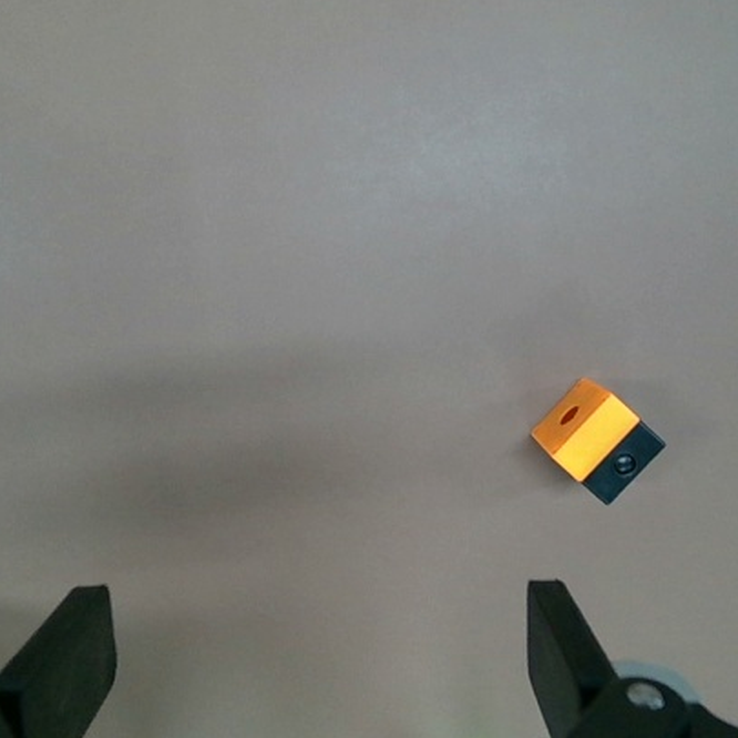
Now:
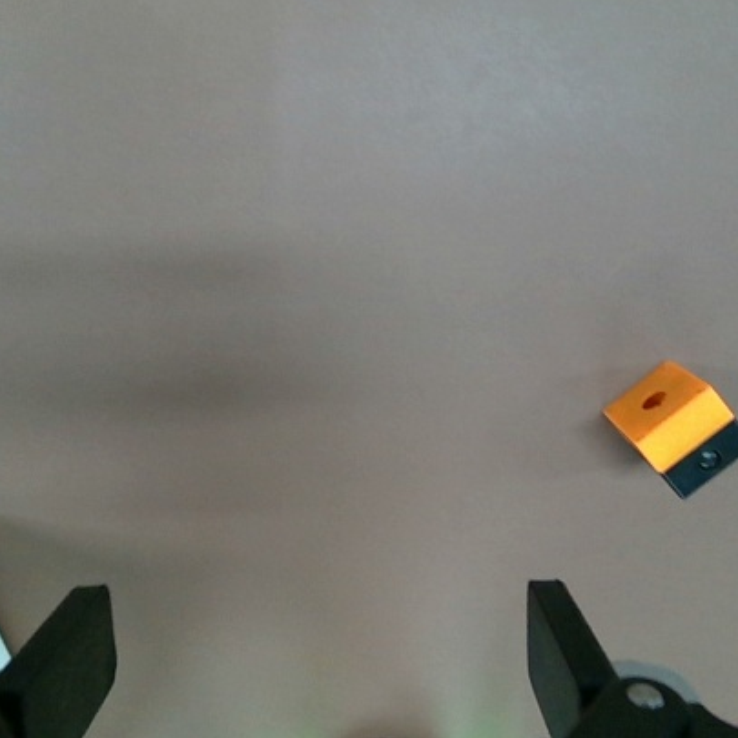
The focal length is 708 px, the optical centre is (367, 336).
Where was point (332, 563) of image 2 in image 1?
[297, 610]
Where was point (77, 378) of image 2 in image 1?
[41, 457]
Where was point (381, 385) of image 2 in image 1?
[319, 432]
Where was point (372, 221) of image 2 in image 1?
[290, 283]
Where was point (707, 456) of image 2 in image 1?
[623, 461]
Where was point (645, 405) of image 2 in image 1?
[563, 421]
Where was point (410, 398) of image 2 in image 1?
[348, 441]
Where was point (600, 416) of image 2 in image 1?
[528, 438]
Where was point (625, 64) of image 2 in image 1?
[494, 118]
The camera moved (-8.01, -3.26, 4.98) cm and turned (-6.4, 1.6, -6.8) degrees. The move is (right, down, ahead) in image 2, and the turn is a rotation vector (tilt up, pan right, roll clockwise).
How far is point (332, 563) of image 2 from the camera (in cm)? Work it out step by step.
Match in image 1: (297, 610)
Lens distortion: small
With the camera's turn undone = (297, 610) rotated by (6.4, -1.6, 6.8) degrees = (253, 513)
Disparity in x = 253 - 332 = -79 px
Pixels from centre = 253 - 367 = -114 px
Depth = (focal length * move right - pixels from centre * move ahead) / disparity = (708 * (-8.01) - (-114) * 4.98) / (-79) = (-5671.08 - (-567.72)) / (-79) = -5103.36 / (-79) = 64.6 cm
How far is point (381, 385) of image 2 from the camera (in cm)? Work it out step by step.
Match in image 1: (319, 432)
Lens distortion: small
With the camera's turn undone = (319, 432) rotated by (6.4, -1.6, 6.8) degrees = (293, 345)
Disparity in x = 293 - 381 = -88 px
Pixels from centre = 293 - 367 = -74 px
Depth = (focal length * move right - pixels from centre * move ahead) / disparity = (708 * (-8.01) - (-74) * 4.98) / (-88) = (-5671.08 - (-368.52)) / (-88) = -5302.56 / (-88) = 60.3 cm
